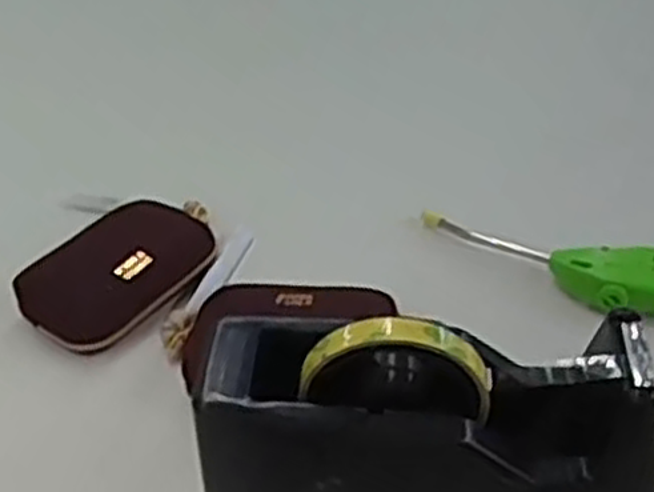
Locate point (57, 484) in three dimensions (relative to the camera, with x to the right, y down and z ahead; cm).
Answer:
(-13.4, 11.8, 48.7)

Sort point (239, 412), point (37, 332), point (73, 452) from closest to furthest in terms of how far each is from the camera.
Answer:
point (239, 412), point (73, 452), point (37, 332)

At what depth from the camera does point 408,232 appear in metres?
0.604

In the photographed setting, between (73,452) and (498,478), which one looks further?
(73,452)

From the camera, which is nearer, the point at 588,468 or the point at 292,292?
the point at 588,468

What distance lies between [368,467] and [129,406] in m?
0.170

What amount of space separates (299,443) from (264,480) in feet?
0.089

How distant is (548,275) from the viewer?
0.560 metres

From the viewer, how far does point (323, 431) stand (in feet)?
1.323

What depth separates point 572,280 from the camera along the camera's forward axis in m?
0.546

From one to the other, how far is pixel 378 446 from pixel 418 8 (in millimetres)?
1098

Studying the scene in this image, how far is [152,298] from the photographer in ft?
1.859

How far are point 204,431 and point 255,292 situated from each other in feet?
0.486

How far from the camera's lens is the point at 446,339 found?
398 mm

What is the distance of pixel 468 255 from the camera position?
58.9cm

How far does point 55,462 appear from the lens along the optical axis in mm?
498

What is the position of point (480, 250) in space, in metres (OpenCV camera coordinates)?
(0.094, 0.002, 0.585)

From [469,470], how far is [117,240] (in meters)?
0.271

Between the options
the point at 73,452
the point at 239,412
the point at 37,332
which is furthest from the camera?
the point at 37,332

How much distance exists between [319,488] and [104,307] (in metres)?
0.199

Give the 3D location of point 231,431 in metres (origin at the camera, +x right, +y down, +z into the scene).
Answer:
(-0.040, 0.078, 0.410)

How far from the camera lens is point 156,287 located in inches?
22.35

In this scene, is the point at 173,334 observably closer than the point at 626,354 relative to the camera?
No
